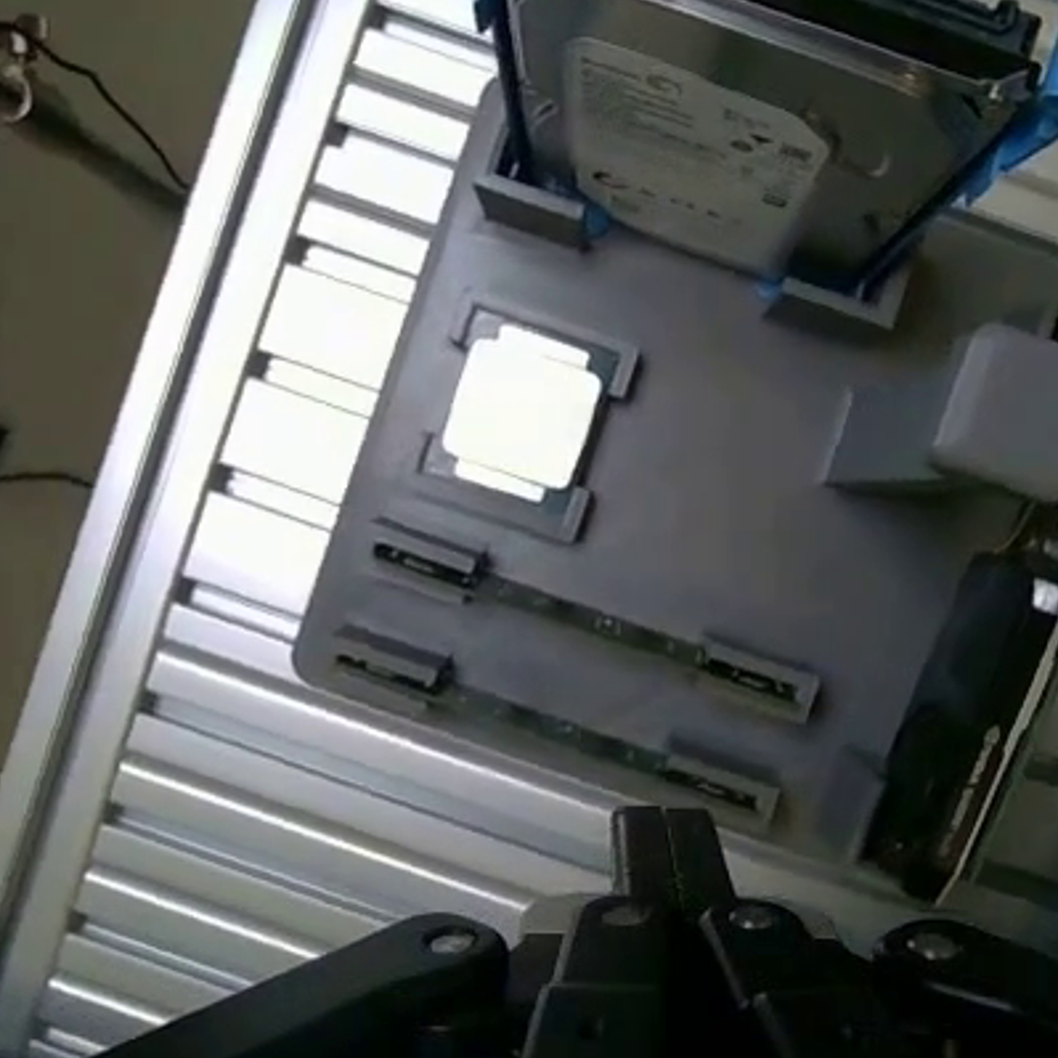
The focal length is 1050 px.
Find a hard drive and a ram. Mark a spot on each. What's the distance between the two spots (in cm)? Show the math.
Hard drive: pixel (754, 117), depth ≈ 21.8 cm
Ram: pixel (587, 619), depth ≈ 33.5 cm
Difference across the image ≈ 11.8 cm
Depth difference = 33.5 - 21.8 = 11.7 cm
Straight-line distance = √(difference across the image² + depth difference²) = √(11.8² + 11.7²) = 16.6 cm
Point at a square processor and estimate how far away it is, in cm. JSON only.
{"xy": [523, 412], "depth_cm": 32.0}
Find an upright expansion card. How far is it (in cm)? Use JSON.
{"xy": [1003, 674], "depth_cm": 26.0}
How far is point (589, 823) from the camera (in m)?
0.346
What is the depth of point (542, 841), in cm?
34.9
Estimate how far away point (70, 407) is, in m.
1.223
